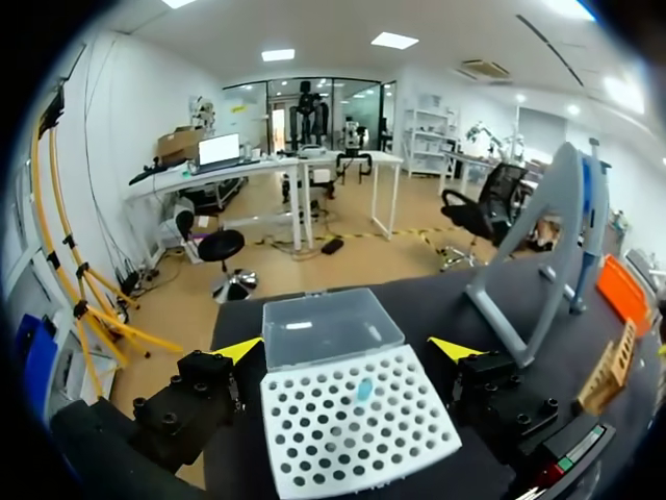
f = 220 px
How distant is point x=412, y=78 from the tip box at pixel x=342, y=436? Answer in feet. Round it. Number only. 17
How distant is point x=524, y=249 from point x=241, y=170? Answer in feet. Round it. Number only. 10
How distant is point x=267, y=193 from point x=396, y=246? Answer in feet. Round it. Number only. 7
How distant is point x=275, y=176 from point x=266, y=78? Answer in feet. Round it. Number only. 9
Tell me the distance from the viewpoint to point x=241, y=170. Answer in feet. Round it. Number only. 4
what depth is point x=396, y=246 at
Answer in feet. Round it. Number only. 6
